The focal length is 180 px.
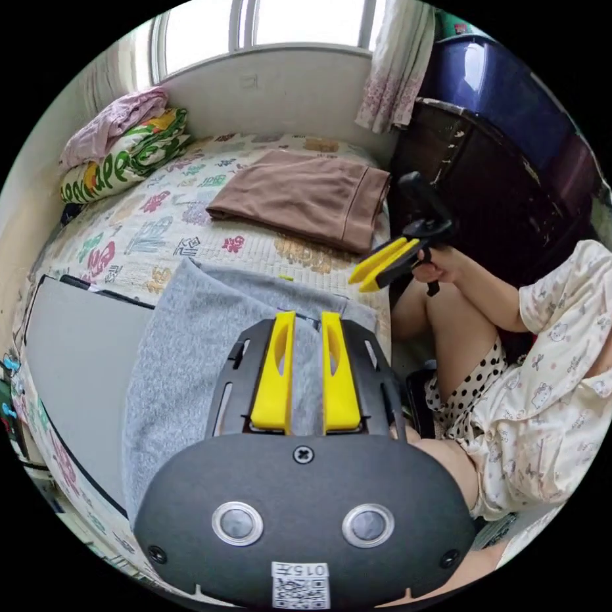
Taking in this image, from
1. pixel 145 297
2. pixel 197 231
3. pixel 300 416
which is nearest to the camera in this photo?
pixel 300 416

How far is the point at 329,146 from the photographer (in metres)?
0.913

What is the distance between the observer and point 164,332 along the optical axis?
360 mm

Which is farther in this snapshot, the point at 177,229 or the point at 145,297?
the point at 177,229

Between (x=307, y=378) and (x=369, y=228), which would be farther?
(x=369, y=228)

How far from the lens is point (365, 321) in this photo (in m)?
0.440

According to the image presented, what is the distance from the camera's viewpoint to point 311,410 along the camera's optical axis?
0.320 meters

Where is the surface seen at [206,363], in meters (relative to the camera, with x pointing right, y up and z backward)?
(-0.208, -0.119, -0.343)

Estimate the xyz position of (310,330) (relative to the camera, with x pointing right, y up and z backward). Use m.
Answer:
(0.010, -0.053, -0.403)

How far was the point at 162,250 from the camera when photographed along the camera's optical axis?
0.496 metres

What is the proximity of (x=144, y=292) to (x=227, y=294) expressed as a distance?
27.6 cm

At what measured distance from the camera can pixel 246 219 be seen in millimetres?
557

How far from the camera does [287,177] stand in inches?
21.70

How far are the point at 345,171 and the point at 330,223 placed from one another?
26.6cm

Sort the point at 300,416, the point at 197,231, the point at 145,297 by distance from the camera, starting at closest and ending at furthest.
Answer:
the point at 300,416
the point at 145,297
the point at 197,231

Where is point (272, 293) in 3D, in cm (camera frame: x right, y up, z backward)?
(-8.1, 3.0, -44.2)

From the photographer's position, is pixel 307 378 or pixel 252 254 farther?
pixel 252 254

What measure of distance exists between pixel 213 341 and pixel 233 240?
12.36 inches

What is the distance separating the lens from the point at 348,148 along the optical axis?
0.919 meters

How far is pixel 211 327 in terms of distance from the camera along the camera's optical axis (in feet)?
1.254

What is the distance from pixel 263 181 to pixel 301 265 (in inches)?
14.01

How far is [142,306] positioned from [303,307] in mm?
435

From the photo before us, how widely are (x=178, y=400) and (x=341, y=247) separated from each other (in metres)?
0.562
